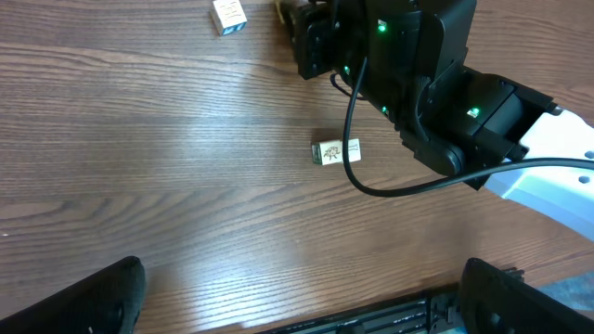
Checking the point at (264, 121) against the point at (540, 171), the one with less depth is the point at (540, 171).
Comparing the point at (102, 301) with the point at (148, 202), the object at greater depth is the point at (148, 202).
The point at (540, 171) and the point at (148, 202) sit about 15 inches from each other.
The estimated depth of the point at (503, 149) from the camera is 8 inches.
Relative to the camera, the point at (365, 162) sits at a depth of 18 inches.
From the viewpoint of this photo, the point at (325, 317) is 18 inches away.
